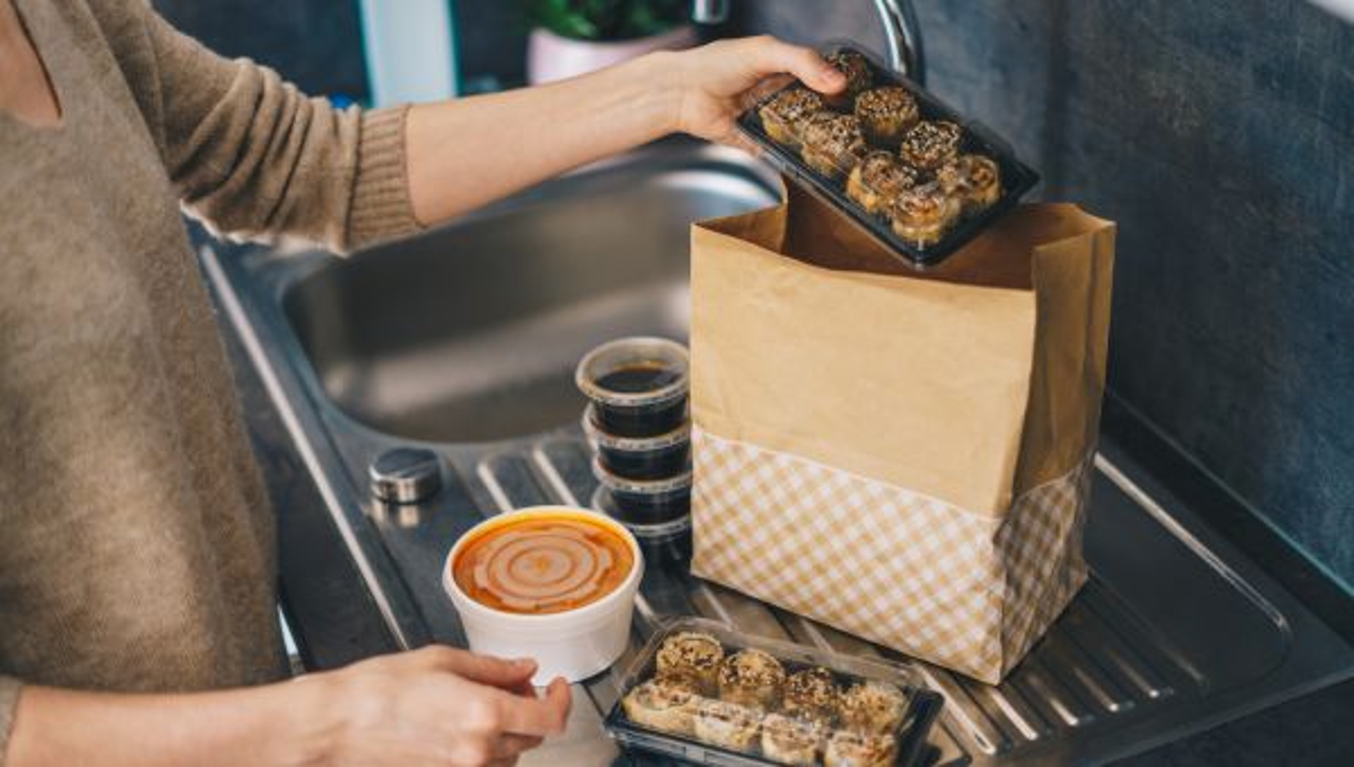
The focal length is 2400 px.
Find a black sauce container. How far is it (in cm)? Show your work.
Position in the image: (635, 386)
Edges: (574, 377), (684, 393)
Span in pixels = sqrt((684 - 574)^2 + (393 - 377)^2) = 111 px
Actual span ≈ 7.1 cm
Depth = focal length * actual span / span in pixels = 2400 * 7.1 / 111 = 153.5 cm
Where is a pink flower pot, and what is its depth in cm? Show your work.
Position in the image: (590, 53)
Edges: (526, 62), (693, 39)
Span in pixels = sqrt((693 - 526)^2 + (62 - 39)^2) = 169 px
Actual span ≈ 14.6 cm
Depth = focal length * actual span / span in pixels = 2400 * 14.6 / 169 = 207.3 cm
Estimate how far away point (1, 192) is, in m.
1.274
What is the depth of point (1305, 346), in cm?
147.9
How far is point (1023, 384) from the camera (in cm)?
130.4
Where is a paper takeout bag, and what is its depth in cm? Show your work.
Position in the image: (899, 425)
Edges: (790, 186), (1007, 668)
Span in pixels = sqrt((1007 - 790)^2 + (668 - 186)^2) = 529 px
Actual span ≈ 30.3 cm
Depth = focal length * actual span / span in pixels = 2400 * 30.3 / 529 = 137.5 cm
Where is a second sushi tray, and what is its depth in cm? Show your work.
Position in the image: (890, 159)
Edges: (759, 102), (1009, 208)
Span in pixels = sqrt((1009 - 759)^2 + (208 - 102)^2) = 272 px
Actual span ≈ 15.7 cm
Depth = focal length * actual span / span in pixels = 2400 * 15.7 / 272 = 138.5 cm
